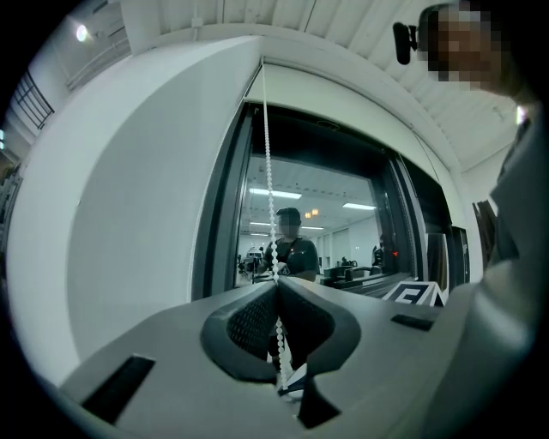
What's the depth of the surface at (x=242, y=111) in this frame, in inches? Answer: approx. 16.8 inches
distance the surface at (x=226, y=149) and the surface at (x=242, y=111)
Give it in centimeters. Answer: approx. 24.5 centimeters
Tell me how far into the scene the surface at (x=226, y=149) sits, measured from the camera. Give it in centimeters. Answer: approx. 33.9 centimeters
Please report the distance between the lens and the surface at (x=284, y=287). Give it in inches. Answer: approx. 3.7 inches
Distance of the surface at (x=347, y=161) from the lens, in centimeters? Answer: approx. 67.2 centimeters
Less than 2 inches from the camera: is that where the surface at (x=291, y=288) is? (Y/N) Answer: N
